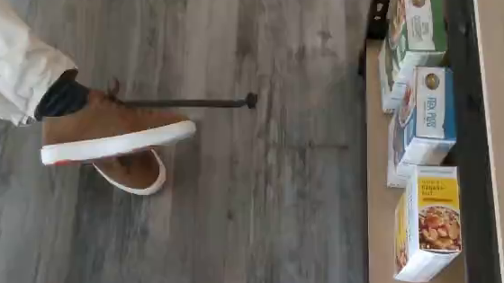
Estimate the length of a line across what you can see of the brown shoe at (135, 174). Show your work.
Real size ~ 11.5 cm
Edge pixels: (108, 181), (165, 168)
Size in the image = sqrt((165 - 108)**2 + (181 - 168)**2) = 58 px
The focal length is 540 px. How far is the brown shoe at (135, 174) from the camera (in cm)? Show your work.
Depth = focal length * real size / size in the image = 540 * 11.5 / 58 = 107.1 cm
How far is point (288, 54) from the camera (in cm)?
119.7
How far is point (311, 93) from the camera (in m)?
1.162
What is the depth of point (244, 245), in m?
1.076
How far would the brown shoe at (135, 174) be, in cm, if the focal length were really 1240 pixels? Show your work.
Depth = focal length * real size / size in the image = 1240 * 11.5 / 58 = 245.9 cm
